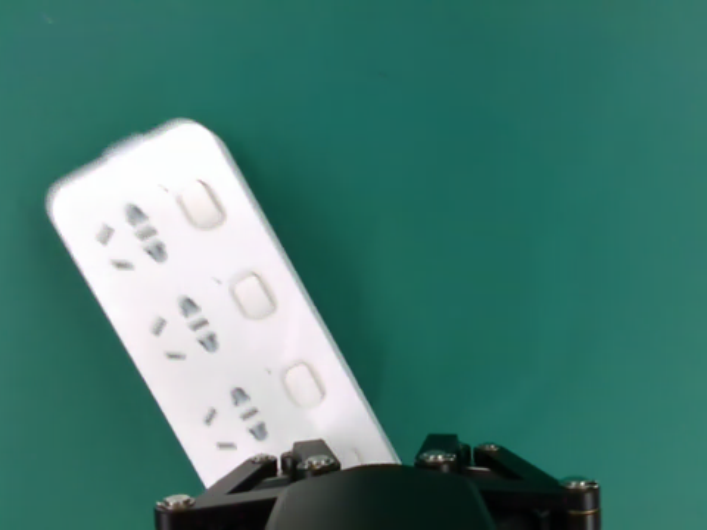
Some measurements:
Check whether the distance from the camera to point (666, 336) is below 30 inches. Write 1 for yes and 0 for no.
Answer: 1
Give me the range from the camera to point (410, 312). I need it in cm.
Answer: 30.5 centimeters
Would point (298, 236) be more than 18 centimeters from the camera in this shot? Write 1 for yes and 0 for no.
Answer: 1
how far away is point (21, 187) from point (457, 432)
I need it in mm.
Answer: 224 millimeters
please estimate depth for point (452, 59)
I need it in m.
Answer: 0.302 meters
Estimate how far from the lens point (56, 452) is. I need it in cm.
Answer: 30.5 centimeters
